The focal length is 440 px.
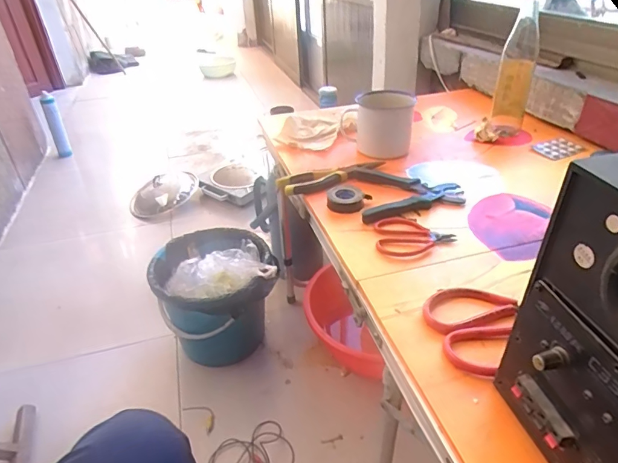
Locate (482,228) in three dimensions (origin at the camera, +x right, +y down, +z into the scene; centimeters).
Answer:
(23.1, -0.4, 58.5)

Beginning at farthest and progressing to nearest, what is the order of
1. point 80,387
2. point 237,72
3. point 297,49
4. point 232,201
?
point 237,72, point 297,49, point 232,201, point 80,387

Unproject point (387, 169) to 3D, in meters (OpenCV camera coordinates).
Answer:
(0.131, -0.103, 0.729)

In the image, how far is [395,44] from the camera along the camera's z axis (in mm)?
1117

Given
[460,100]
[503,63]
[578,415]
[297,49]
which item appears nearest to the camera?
[578,415]

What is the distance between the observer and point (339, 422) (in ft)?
3.142

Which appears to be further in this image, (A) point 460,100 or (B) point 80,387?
(B) point 80,387

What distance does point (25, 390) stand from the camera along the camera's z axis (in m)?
1.021

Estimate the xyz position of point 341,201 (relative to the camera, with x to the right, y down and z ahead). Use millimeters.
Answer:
(47, -44, 631)

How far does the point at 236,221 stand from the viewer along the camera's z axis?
1584mm

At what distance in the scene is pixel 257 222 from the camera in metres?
1.235

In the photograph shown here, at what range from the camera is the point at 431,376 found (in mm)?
407

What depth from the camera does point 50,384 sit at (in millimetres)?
1044

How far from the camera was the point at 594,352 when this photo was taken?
0.893 feet

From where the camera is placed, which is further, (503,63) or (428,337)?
(503,63)

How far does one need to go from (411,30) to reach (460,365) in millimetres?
942

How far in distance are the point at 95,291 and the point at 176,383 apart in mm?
640

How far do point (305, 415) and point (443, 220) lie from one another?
0.590 metres

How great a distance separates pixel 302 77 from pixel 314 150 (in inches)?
62.08

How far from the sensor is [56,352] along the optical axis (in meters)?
1.398

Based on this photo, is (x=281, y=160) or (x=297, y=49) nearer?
(x=281, y=160)

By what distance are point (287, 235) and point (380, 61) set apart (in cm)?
52.6

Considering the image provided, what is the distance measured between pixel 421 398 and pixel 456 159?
1.562 ft
